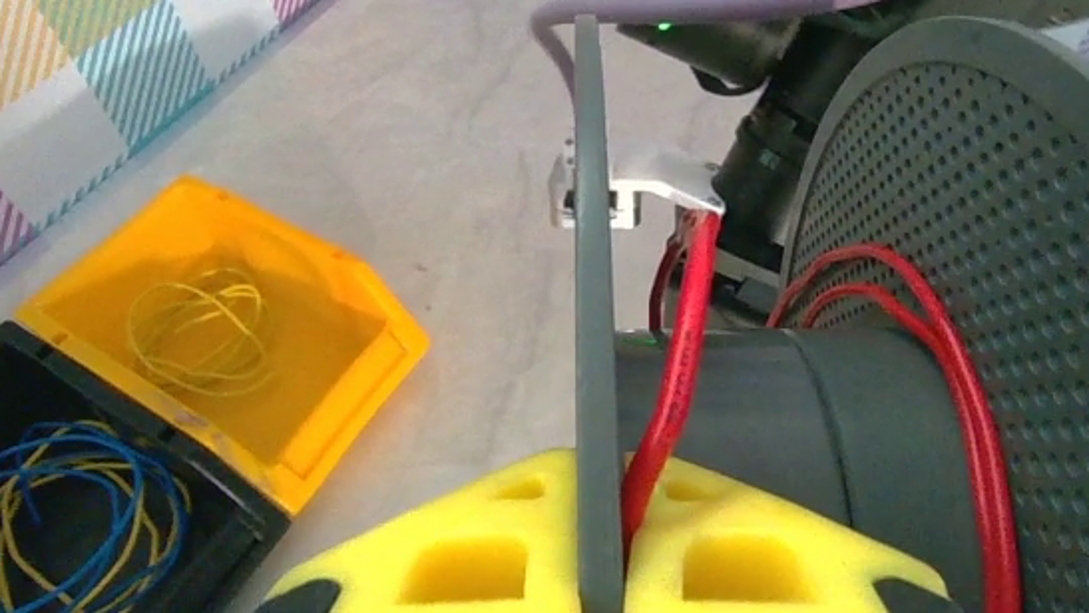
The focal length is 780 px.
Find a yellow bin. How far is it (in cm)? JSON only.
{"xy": [341, 343], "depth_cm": 49.1}
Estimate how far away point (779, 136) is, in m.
0.322
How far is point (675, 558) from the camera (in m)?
0.068
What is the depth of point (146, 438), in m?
0.379
